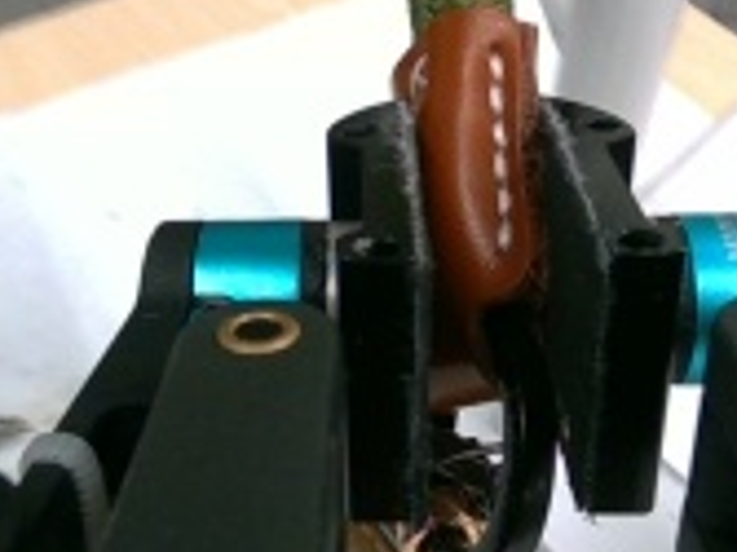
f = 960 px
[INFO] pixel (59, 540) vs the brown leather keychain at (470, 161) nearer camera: pixel (59, 540)
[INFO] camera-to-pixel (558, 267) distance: 4 inches
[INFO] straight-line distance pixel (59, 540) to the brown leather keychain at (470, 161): 2 inches
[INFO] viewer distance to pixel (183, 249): 4 inches
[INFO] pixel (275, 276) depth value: 4 inches
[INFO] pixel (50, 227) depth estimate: 13 inches
